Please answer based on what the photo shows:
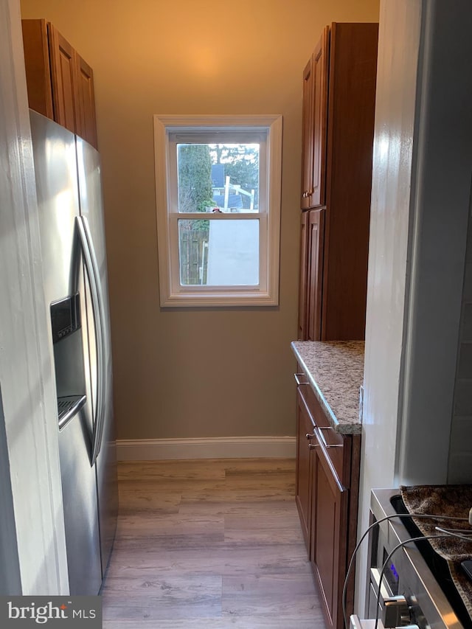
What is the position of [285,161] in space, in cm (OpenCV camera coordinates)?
(31, -94, 275)

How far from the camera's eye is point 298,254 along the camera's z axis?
2854 mm

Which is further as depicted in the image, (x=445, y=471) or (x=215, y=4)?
(x=215, y=4)

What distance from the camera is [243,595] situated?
194 centimetres

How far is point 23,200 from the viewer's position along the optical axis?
112 centimetres

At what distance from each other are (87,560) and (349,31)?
7.94 ft

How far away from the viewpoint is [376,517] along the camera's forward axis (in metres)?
1.00

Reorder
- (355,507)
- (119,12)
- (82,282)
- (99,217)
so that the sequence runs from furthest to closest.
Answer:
1. (119,12)
2. (99,217)
3. (82,282)
4. (355,507)

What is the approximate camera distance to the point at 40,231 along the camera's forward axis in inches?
52.5

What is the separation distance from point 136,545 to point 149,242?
5.62 ft

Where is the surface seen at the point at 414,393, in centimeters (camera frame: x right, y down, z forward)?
(40, 18, 101)

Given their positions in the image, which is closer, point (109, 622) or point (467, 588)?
point (467, 588)

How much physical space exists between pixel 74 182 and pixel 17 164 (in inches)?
22.0

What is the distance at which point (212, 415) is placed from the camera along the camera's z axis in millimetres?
3037

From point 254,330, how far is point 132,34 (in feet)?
6.26

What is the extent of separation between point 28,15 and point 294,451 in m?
3.12

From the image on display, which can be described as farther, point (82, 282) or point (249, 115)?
point (249, 115)

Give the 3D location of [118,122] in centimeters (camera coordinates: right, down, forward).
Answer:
(-70, -115, 267)

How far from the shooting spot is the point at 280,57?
2625mm

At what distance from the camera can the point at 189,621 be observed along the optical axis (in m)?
1.81

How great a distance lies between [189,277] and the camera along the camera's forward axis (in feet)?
9.68

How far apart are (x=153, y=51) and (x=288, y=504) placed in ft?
9.00

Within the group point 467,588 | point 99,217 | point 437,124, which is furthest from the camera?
point 99,217
